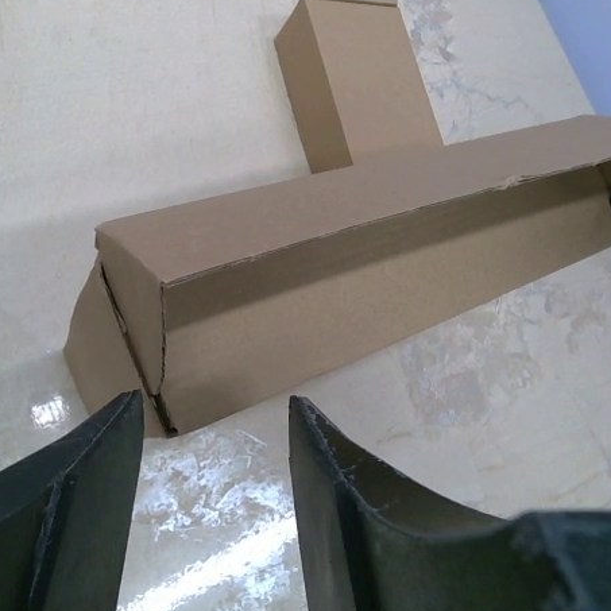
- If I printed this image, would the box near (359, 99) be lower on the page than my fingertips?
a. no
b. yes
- a
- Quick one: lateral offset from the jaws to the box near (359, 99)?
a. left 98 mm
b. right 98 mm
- b
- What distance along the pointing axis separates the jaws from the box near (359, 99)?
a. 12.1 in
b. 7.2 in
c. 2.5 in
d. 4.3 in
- a
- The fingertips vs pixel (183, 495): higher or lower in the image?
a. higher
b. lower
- a
